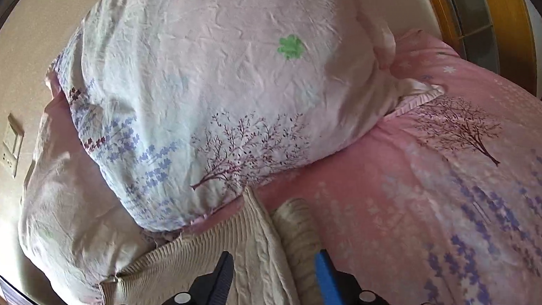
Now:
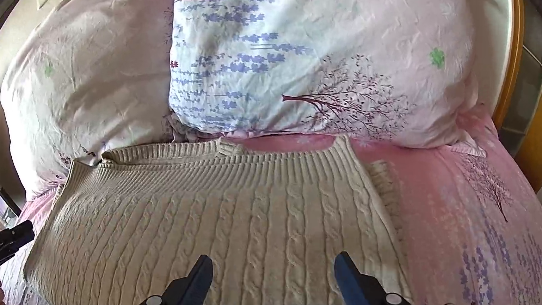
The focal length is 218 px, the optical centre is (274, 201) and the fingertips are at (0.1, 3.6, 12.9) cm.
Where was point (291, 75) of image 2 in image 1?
[183, 169]
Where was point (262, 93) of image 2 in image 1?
[178, 193]
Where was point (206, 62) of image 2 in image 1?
[132, 190]
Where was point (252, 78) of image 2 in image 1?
[163, 186]
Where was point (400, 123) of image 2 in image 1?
[301, 141]
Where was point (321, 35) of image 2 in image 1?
[177, 123]
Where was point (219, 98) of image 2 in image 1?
[158, 209]
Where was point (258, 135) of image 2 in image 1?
[210, 215]
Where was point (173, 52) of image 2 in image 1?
[112, 190]
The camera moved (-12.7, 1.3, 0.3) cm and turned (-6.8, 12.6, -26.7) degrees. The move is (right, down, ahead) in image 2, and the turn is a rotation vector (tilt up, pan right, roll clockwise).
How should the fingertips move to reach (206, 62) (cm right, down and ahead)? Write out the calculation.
In image 1: (132, 190)
Lens distortion: too large to triangulate
Depth ≈ 18.6 cm
Right of the camera ≈ -7.1 cm
Down from the camera ≈ -14.5 cm
Offset = (right, down, depth) - fingertips = (-7.1, -14.5, 18.6) - (0.1, 3.6, 12.9) = (-7.2, -18.1, 5.7) cm
Would the fingertips close on that exact spot? no
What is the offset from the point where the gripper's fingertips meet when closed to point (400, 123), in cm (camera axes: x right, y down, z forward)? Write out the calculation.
In image 1: (301, 141)
Lens distortion: too large to triangulate
Depth ≈ 19.9 cm
Right of the camera ≈ 14.0 cm
Down from the camera ≈ -8.6 cm
Offset = (right, down, depth) - fingertips = (14.0, -8.6, 19.9) - (0.1, 3.6, 12.9) = (13.9, -12.2, 7.0) cm
Would the fingertips close on that exact spot? no
